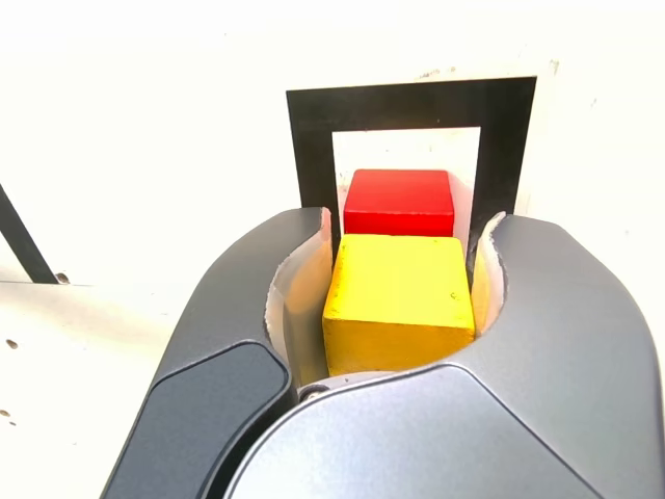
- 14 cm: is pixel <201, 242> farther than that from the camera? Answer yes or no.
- yes
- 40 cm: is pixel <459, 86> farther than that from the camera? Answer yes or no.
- no
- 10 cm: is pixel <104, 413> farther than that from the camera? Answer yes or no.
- yes
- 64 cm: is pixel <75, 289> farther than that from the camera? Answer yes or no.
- no
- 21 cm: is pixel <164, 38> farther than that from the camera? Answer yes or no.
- no
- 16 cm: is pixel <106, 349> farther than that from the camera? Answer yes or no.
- yes
